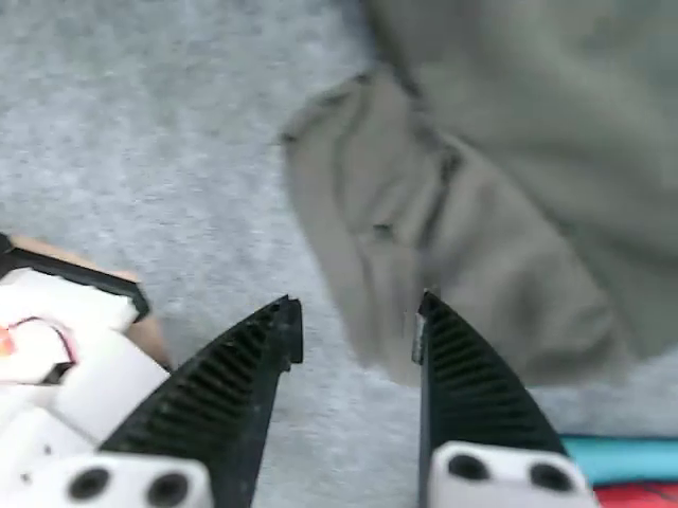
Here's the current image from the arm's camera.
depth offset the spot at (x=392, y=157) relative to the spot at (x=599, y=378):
-41 mm
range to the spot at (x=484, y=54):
158 mm
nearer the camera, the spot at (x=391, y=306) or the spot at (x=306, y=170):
the spot at (x=306, y=170)
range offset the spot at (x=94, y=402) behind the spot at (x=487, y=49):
33 mm
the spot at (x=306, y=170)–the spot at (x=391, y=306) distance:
71 mm
